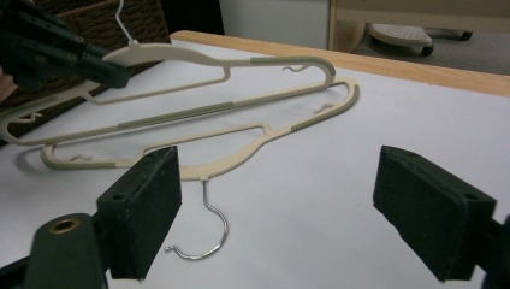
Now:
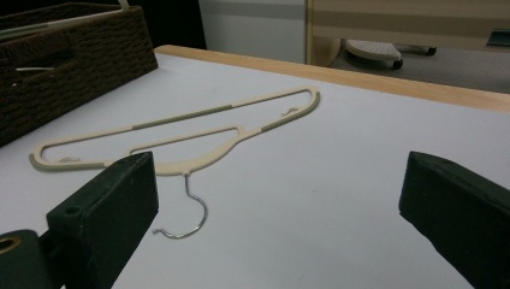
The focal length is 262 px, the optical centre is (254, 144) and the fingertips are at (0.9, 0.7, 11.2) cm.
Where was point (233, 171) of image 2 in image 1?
[259, 178]
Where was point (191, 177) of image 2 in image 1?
[209, 183]
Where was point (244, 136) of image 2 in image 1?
[272, 136]
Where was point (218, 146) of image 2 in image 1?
[241, 147]
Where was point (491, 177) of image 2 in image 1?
out of view
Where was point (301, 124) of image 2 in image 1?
[337, 122]
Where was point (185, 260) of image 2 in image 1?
out of view
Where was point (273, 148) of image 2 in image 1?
[306, 152]
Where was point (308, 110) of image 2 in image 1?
[346, 106]
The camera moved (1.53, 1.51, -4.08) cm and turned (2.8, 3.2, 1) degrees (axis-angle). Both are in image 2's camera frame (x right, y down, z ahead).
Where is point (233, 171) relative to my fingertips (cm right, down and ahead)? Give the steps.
Match in image 1: (259, 178)
Lens distortion: small
Without the rotation = (259, 178) rotated by (-2.8, -3.2, -1) degrees = (245, 191)
Disparity in y = 191 - 171 = 20 px
Pixels from centre = 191 - 144 = 47 px
Depth = (focal length * move down - pixels from centre * move ahead) / disparity = (262 * 1.51 - 47 * (-4.08)) / 20 = (395.62 - (-191.76)) / 20 = 587.38 / 20 = 29.4 cm
Right of the camera = (x - centre x) * depth / focal length = (233 - 254) * 29.4 / 262 = -2.4 cm
Down from the camera = (y - centre y) * depth / focal length = (171 - 144) * 29.4 / 262 = 3.0 cm
From the fingertips = (right, down, depth) - fingertips = (-2.4, 3.0, 29.4) - (0.9, 0.7, 11.2) = (-3.3, 2.3, 18.2) cm
Is that point where the fingertips would close? no
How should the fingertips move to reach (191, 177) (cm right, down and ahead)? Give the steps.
Match in image 1: (209, 183)
Lens distortion: small
Without the rotation = (209, 183) rotated by (-2.8, -3.2, -1) degrees = (194, 198)
Disparity in y = 198 - 177 = 21 px
Pixels from centre = 198 - 144 = 54 px
Depth = (focal length * move down - pixels from centre * move ahead) / disparity = (262 * 1.51 - 54 * (-4.08)) / 21 = (395.62 - (-220.32)) / 21 = 615.94 / 21 = 29.3 cm
Right of the camera = (x - centre x) * depth / focal length = (191 - 254) * 29.3 / 262 = -7.0 cm
Down from the camera = (y - centre y) * depth / focal length = (177 - 144) * 29.3 / 262 = 3.7 cm
From the fingertips = (right, down, depth) - fingertips = (-7.0, 3.7, 29.3) - (0.9, 0.7, 11.2) = (-7.9, 3.0, 18.1) cm
Is that point where the fingertips would close? no
